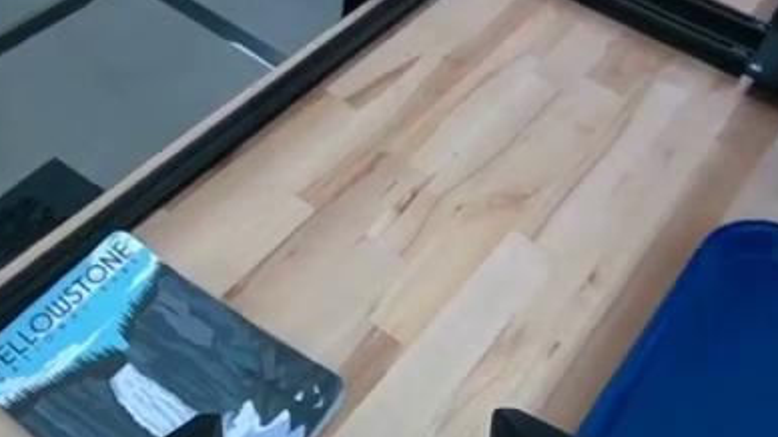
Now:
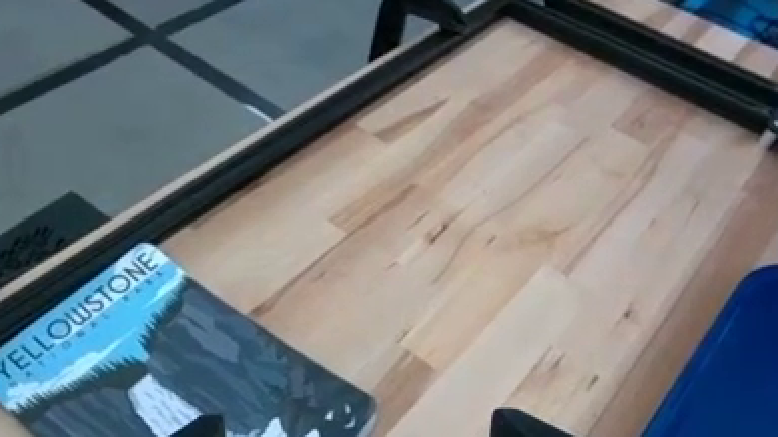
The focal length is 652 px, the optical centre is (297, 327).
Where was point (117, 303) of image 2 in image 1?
[95, 294]
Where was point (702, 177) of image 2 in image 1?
[675, 128]
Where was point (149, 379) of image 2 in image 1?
[128, 368]
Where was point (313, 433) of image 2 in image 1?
[284, 414]
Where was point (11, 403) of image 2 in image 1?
[0, 398]
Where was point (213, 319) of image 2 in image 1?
[187, 305]
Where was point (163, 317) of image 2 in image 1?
[139, 305]
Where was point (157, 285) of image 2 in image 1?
[132, 274]
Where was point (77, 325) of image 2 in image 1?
[57, 318]
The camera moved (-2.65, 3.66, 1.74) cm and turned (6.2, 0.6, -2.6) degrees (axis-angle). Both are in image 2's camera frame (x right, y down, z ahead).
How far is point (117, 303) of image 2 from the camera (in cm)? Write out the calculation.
In image 1: (95, 294)
Lens distortion: small
With the camera's turn undone = (95, 294) rotated by (-6.2, -0.6, 2.6) degrees = (88, 355)
Parallax in y = 355 - 303 = 52 px
Pixels from centre = 355 - 327 = 28 px
Depth = (focal length * move down - pixels from centre * move ahead) / parallax = (652 * 3.66 - 28 * 1.74) / 52 = (2386.32 - 48.72) / 52 = 2337.6 / 52 = 45.0 cm
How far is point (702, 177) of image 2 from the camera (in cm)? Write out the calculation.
In image 1: (675, 128)
Lens distortion: small
With the camera's turn undone = (675, 128) rotated by (-6.2, -0.6, 2.6) degrees = (663, 220)
Parallax in y = 220 - 177 = 43 px
Pixels from centre = 220 - 327 = -107 px
Depth = (focal length * move down - pixels from centre * move ahead) / parallax = (652 * 3.66 - (-107) * 1.74) / 43 = (2386.32 - (-186.18)) / 43 = 2572.5 / 43 = 59.8 cm
